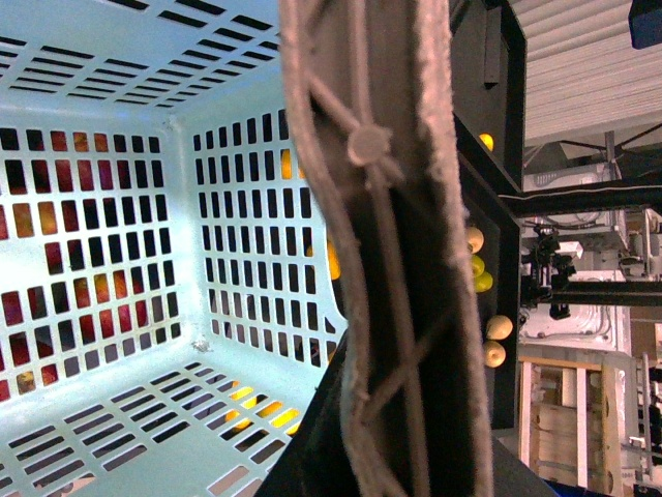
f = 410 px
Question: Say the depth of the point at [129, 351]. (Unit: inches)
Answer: 12.6in

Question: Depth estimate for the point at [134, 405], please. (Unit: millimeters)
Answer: 297mm

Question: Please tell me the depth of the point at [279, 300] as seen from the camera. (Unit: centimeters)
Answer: 31.3cm

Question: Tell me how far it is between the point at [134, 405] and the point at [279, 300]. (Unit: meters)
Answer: 0.128m

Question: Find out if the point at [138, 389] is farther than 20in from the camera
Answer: no

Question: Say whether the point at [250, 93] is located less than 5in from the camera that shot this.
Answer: no

